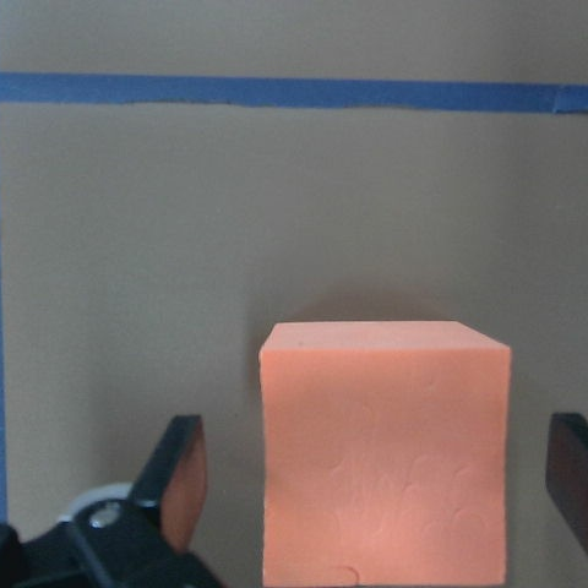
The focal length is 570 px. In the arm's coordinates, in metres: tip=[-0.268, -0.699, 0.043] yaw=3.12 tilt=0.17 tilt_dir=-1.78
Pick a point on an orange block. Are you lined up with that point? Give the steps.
Orange block: at (385, 413)
Where the gripper would land: (374, 431)
Gap right in the image ≈ 0.002 m
Gap up in the image ≈ 0.010 m
Image right, in the arm's axes = (cos(yaw), sin(yaw)) = (cos(3.12), sin(3.12)) = (-1.000, 0.022)
Image up, in the arm's axes = (-sin(yaw), cos(yaw)) = (-0.022, -1.000)
Move = gap right × image right + gap up × image up = 0.002 × (-1.000, 0.022) + 0.010 × (-0.022, -1.000) = (-0.002, -0.010) m
New position = tip + move = (-0.268, -0.699) + (-0.002, -0.010) = (-0.270, -0.709) m
Length of the move = √((-0.002)² + (-0.010)²) = 0.010 m
Lined up (within 0.02 m)? 0.010 < 0.02, so yes
